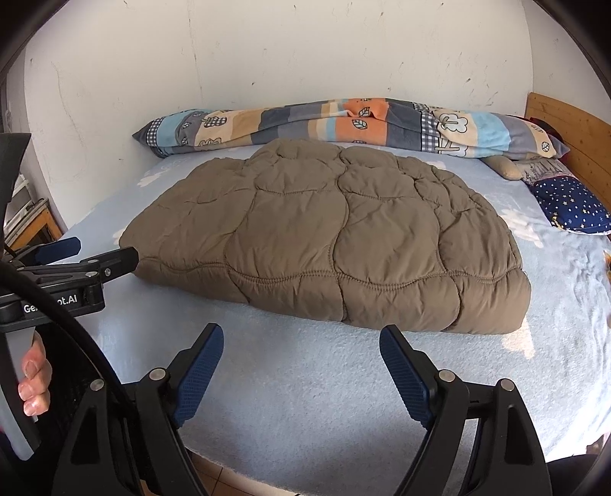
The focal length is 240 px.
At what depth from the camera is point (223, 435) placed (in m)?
0.157

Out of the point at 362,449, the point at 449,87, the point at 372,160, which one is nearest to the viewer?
the point at 362,449

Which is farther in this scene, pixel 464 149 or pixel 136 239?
pixel 464 149

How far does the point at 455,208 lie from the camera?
0.220m

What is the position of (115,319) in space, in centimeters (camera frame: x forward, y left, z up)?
(25.2, 26.8, -8.1)

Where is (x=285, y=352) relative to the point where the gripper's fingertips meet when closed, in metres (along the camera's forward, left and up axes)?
(0.086, 0.017, -0.049)

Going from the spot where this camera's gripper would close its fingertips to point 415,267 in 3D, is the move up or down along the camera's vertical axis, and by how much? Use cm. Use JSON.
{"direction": "up", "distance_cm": 3.3}

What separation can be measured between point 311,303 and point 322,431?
11.1 centimetres

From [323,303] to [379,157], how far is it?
242 mm

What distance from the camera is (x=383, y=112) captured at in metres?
0.619

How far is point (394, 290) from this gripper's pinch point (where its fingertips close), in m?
0.085

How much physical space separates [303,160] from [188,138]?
75.7 cm

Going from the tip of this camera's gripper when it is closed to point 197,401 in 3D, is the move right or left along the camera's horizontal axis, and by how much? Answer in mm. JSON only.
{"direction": "left", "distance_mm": 42}

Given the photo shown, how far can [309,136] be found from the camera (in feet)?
2.354

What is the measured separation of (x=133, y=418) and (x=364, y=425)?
0.174 metres

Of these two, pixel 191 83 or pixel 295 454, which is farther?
pixel 191 83

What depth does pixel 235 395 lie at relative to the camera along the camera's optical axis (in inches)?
7.28

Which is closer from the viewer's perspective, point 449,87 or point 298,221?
point 298,221

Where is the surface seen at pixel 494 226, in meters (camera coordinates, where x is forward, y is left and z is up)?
(0.183, -0.202, 0.039)

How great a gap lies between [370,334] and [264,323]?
0.109 metres

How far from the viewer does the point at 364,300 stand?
0.584 feet

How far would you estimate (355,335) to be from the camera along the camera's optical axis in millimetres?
218

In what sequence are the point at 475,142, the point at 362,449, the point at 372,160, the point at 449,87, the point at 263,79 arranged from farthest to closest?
the point at 263,79
the point at 449,87
the point at 475,142
the point at 372,160
the point at 362,449

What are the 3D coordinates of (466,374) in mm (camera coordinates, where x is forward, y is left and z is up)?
(166, -158, -107)

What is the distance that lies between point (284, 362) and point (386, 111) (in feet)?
2.547

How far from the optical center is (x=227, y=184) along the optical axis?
0.884 ft

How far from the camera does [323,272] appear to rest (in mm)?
187
